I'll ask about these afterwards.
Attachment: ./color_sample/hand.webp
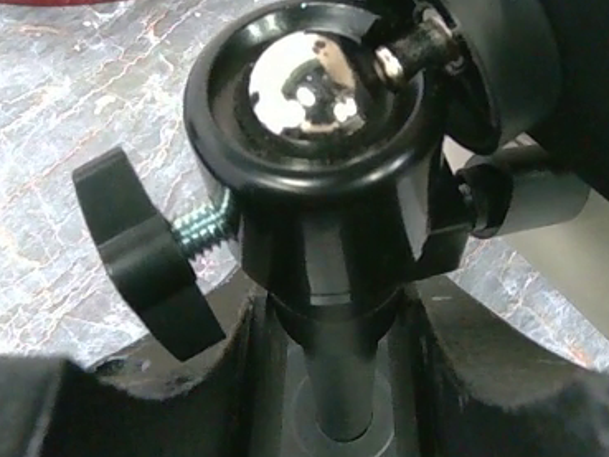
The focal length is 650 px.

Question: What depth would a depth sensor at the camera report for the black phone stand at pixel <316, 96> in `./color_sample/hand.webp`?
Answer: 7.2 cm.

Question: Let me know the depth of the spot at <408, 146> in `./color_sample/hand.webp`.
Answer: 7.0 cm.

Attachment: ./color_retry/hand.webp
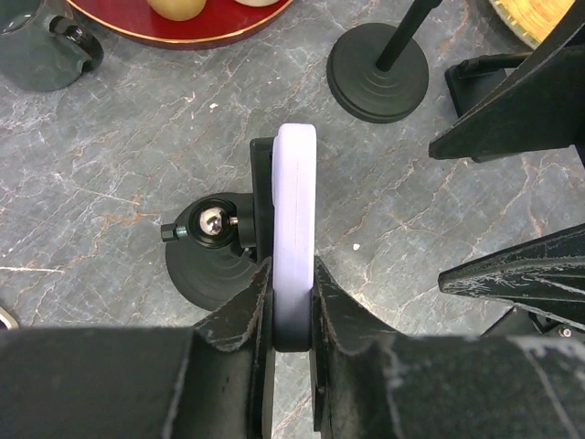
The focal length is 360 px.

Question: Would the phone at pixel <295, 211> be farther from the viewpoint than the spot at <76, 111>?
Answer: No.

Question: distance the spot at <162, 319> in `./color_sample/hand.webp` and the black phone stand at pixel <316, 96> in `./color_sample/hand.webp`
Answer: 3.1 cm.

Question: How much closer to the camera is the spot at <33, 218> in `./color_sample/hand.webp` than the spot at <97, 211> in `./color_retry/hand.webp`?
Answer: 7.1 cm.

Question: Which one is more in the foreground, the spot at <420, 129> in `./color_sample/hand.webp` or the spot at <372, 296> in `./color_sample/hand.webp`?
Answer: The spot at <420, 129> in `./color_sample/hand.webp`.

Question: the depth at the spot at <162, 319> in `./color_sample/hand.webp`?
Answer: 7.7 cm.

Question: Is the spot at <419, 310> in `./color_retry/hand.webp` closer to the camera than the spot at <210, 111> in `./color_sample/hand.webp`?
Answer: No.

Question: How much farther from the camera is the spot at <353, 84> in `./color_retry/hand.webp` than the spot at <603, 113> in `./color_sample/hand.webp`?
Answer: 29.7 cm.

